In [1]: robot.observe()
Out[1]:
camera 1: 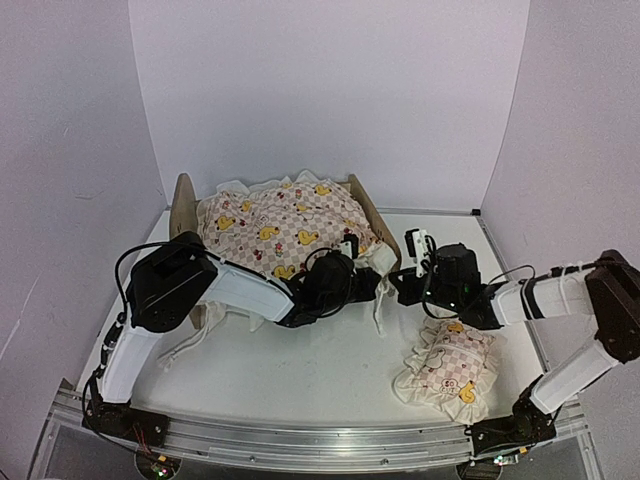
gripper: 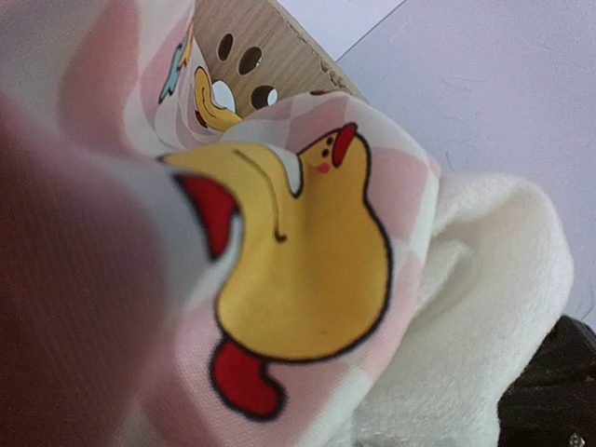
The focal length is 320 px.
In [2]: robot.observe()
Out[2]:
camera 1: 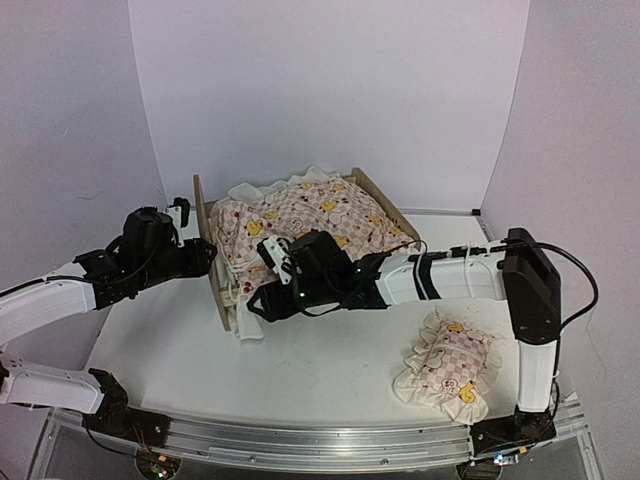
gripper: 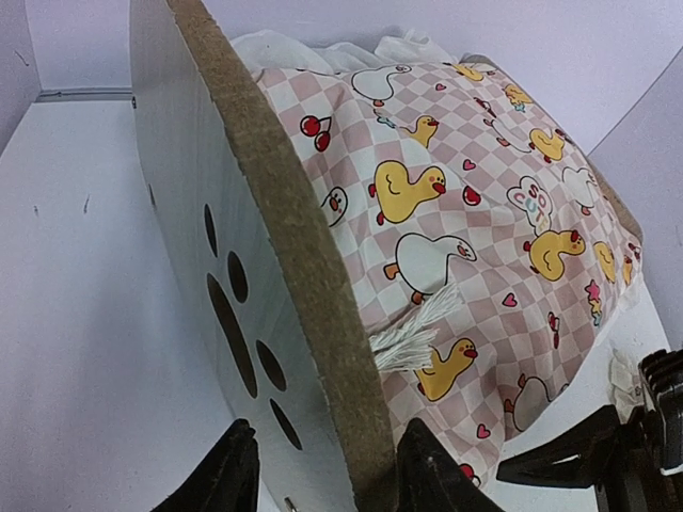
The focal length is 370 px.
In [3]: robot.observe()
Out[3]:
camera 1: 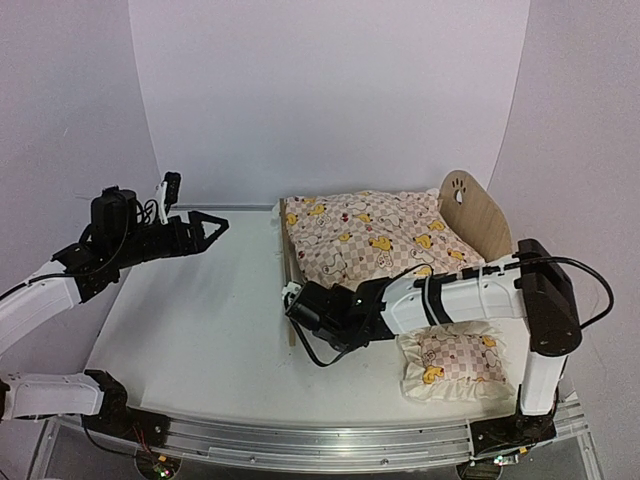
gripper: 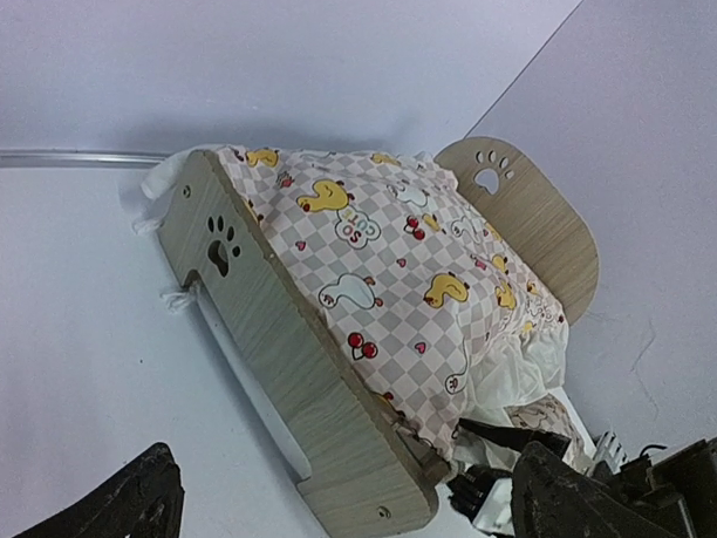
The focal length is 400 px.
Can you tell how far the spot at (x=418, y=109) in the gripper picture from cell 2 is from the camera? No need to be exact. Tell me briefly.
The depth is 272 mm.
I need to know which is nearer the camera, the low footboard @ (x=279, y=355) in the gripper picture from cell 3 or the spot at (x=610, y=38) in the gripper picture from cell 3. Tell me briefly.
The low footboard @ (x=279, y=355) in the gripper picture from cell 3 is closer.
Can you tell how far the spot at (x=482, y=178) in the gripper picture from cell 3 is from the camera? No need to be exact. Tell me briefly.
Close to 667 mm.
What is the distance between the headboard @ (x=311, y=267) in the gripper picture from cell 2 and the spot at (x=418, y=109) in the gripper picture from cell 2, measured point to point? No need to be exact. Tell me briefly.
Around 248 mm, point to point.
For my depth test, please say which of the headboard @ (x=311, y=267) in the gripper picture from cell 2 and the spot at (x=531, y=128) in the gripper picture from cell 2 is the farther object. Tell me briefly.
The spot at (x=531, y=128) in the gripper picture from cell 2 is deeper.
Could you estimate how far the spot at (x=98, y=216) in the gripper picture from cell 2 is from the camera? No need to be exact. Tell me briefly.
I'd estimate 318 mm.
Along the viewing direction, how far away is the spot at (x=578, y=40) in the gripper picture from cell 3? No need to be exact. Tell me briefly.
Its depth is about 679 mm.
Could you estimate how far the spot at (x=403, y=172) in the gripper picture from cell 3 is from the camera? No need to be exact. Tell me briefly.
The depth is 461 mm.
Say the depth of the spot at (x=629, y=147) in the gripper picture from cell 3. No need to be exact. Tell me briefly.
Maybe 643 mm.
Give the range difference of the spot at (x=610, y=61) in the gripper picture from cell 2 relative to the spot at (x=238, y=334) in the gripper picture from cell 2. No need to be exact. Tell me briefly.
378 mm more distance.
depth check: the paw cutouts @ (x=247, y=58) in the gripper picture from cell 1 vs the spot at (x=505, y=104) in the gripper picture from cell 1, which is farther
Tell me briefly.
My answer is the spot at (x=505, y=104) in the gripper picture from cell 1.
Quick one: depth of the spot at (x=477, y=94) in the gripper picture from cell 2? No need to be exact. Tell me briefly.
It's about 292 mm away.
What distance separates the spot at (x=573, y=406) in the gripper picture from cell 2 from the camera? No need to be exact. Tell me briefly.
Estimated at 357 mm.
